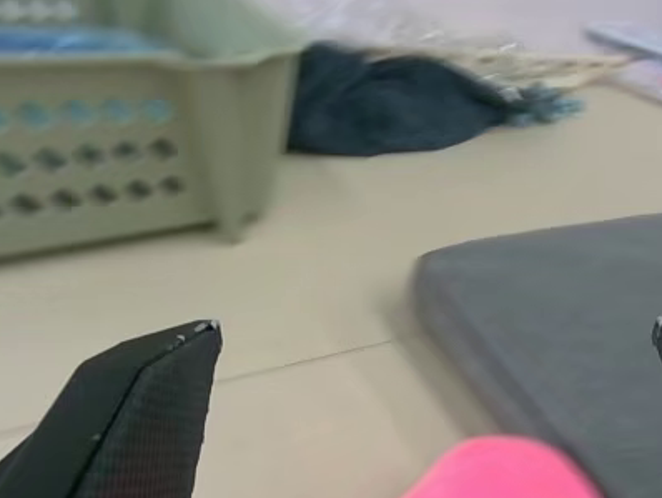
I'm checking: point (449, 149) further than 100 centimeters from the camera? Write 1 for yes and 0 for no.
0
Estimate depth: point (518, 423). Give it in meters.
~0.270 meters
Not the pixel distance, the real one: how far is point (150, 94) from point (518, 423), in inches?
~9.1 inches
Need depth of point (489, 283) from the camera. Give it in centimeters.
~33.9 centimeters
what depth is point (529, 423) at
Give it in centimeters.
~26.6 centimeters
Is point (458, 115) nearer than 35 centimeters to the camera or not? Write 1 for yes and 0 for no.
0
